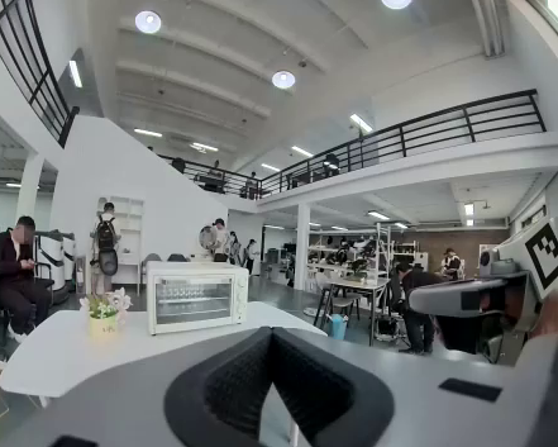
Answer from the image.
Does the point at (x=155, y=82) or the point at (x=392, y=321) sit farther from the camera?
the point at (x=155, y=82)
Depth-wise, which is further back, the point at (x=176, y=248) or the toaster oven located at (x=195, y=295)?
the point at (x=176, y=248)
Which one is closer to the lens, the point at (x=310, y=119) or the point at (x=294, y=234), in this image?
the point at (x=310, y=119)
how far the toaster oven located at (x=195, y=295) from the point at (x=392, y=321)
9.5 ft
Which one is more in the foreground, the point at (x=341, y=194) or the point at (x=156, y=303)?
the point at (x=156, y=303)
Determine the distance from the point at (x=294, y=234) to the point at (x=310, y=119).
12.5 ft
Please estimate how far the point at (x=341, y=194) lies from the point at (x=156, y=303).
13.2 ft
